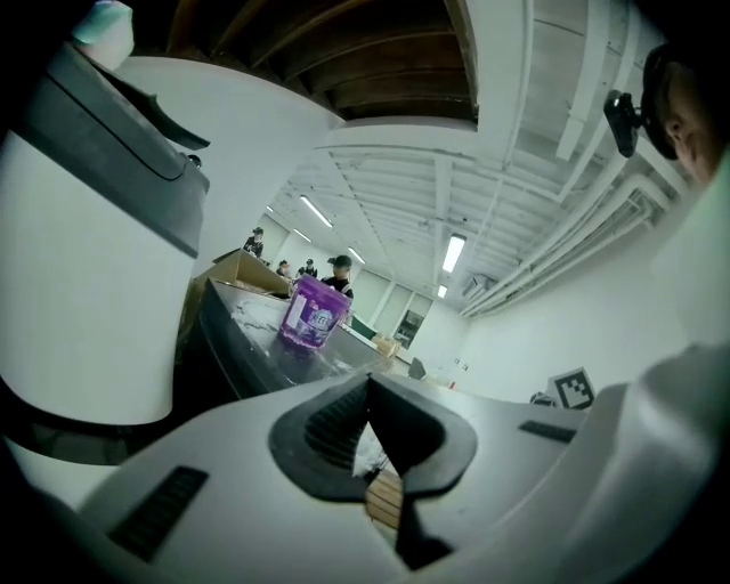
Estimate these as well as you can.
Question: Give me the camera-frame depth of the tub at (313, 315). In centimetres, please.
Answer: 41.6 centimetres.

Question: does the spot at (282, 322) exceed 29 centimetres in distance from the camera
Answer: Yes.

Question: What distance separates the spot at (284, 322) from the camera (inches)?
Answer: Looks like 17.1 inches.

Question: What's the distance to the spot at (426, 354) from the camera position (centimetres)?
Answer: Estimated at 424.8 centimetres.

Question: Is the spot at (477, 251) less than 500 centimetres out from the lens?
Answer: Yes.

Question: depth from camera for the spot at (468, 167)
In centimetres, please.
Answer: It's about 134.5 centimetres away.

